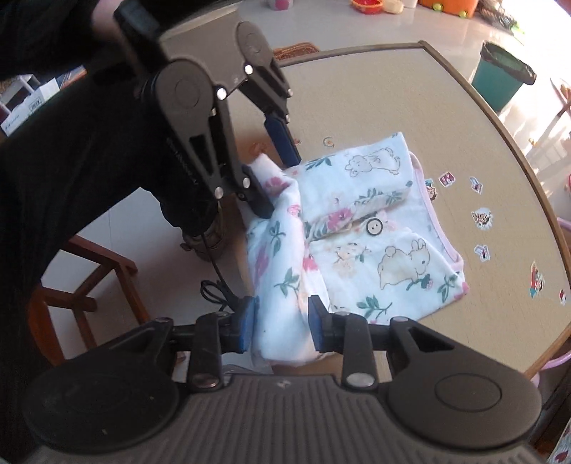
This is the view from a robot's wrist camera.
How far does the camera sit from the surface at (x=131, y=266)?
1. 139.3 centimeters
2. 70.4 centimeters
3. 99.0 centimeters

2

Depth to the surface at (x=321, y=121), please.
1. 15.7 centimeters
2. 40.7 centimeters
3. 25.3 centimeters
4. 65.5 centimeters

3

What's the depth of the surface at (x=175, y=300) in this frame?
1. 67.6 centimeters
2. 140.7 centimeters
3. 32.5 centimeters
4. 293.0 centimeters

1

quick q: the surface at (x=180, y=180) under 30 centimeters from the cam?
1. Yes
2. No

1

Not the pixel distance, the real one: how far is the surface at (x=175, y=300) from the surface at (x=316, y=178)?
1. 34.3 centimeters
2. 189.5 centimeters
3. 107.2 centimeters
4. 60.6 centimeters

4

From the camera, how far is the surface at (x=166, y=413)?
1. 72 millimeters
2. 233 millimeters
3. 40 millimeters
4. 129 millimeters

3

